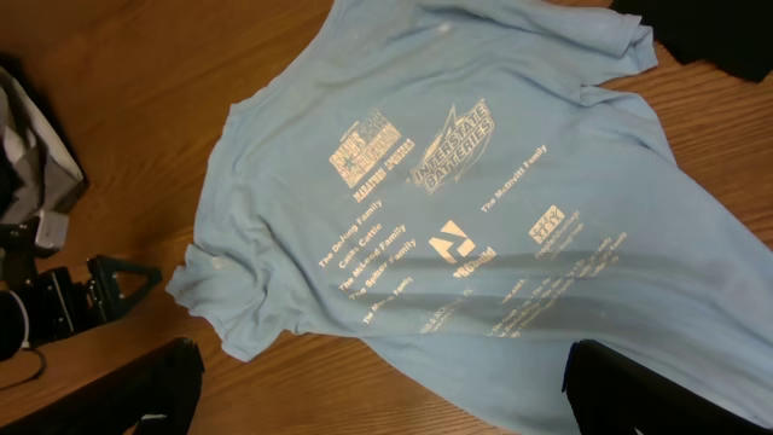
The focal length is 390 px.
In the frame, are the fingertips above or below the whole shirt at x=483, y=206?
In the frame, the fingertips are below the whole shirt at x=483, y=206.
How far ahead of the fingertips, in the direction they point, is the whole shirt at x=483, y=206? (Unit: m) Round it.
That'd be 0.33 m.
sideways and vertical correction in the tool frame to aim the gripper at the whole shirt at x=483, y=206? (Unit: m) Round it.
It's 0.11 m right and 0.10 m down in the gripper's frame.
